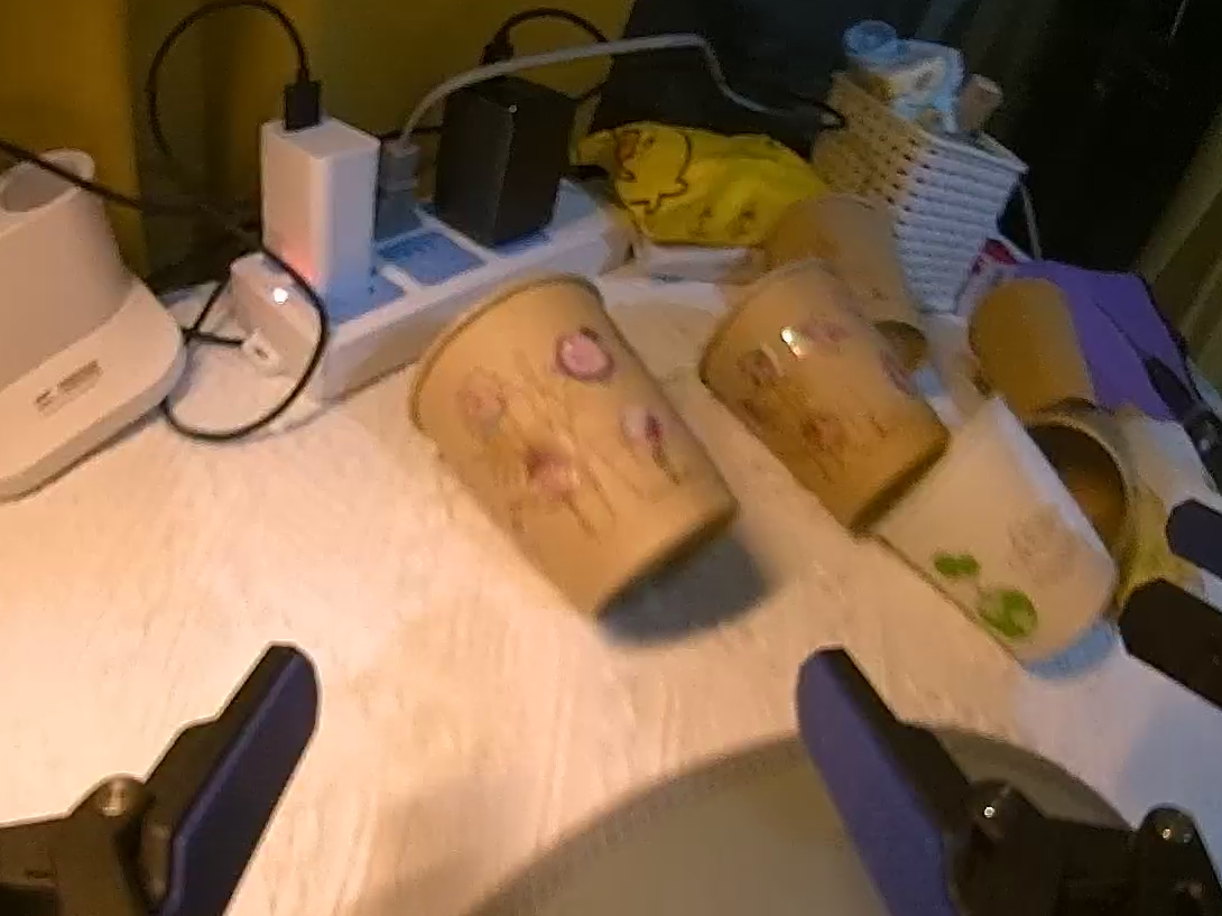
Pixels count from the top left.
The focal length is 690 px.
Would it be wrong to say the basket at (x=945, y=188) is in the left half of the picture?
a. yes b. no
a.

Reading this image like a line of Arabic text, which would you reach first, the white cup at (x=994, y=527) or the brown paper cup at (x=534, y=396)?
a. the brown paper cup b. the white cup
b.

Were this image turned on its side clockwise, would the brown paper cup at (x=534, y=396) be shown above or below the white cup at (x=994, y=527)?
a. below b. above
b.

